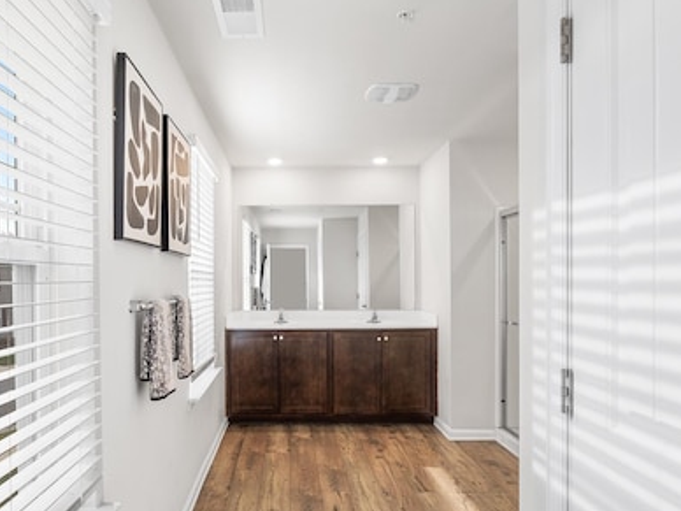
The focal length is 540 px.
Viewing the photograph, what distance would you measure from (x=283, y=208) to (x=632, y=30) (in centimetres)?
439

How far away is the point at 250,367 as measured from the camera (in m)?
4.94

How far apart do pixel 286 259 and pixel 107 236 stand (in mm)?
3744

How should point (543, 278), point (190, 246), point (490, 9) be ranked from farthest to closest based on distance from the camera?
1. point (190, 246)
2. point (490, 9)
3. point (543, 278)

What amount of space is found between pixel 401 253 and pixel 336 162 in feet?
3.65

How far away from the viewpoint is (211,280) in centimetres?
404

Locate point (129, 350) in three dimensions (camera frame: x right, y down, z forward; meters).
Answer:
(-0.77, 0.35, 1.89)

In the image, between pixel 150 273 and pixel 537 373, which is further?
pixel 150 273

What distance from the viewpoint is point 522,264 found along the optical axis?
1.57 meters

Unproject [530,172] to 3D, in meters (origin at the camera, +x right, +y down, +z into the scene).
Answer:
(0.49, -0.21, 1.50)

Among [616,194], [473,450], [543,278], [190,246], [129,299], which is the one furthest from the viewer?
[473,450]

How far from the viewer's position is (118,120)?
179cm

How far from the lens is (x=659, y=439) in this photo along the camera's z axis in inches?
40.1

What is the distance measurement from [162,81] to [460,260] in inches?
116

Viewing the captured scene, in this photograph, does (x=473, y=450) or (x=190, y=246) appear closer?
(x=190, y=246)

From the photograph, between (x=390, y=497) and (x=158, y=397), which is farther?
(x=390, y=497)

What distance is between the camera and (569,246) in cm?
131

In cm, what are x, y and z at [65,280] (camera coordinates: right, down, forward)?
(-76, 7, 142)

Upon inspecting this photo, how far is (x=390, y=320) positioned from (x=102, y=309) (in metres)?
3.93

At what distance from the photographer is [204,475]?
137 inches

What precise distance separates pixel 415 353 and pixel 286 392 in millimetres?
1242

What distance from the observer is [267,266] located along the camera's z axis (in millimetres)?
5374

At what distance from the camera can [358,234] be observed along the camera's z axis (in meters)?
5.49
